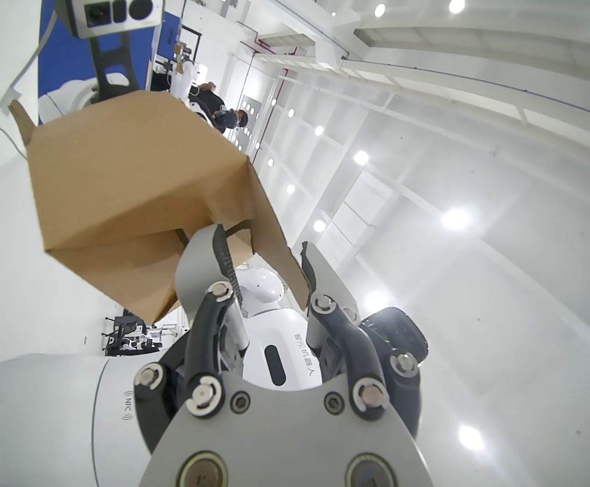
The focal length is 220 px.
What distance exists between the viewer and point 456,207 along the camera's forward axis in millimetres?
2951

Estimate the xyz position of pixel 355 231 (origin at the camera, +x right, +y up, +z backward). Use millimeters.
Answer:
(1331, 355, -4327)

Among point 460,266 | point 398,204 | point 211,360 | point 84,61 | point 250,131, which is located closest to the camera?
point 211,360

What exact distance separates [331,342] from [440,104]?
4464 millimetres

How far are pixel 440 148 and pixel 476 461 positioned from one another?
4121 mm

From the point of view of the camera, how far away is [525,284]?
2.223 metres

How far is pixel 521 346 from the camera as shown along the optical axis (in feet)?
7.175

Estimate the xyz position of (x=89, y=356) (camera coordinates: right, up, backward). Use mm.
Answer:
(-325, -176, -340)

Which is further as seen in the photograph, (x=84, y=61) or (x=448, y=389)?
(x=448, y=389)

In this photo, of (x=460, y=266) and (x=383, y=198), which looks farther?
(x=383, y=198)

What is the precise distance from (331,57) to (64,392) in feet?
20.082

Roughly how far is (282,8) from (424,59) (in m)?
2.798

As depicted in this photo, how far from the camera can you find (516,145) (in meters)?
2.429

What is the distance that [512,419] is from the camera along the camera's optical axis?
6.870 ft

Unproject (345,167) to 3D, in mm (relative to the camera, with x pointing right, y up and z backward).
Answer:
(1223, 1727, -4608)

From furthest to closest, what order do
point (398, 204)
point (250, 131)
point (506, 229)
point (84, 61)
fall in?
point (250, 131)
point (398, 204)
point (506, 229)
point (84, 61)

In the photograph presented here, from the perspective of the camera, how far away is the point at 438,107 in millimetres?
3219

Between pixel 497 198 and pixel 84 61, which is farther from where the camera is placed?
pixel 497 198

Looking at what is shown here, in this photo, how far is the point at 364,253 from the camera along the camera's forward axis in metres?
4.117

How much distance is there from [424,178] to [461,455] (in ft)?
12.352

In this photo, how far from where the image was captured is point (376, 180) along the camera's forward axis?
157.97 inches

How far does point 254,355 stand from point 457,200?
360.6 centimetres

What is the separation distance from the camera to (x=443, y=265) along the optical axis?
298.5cm
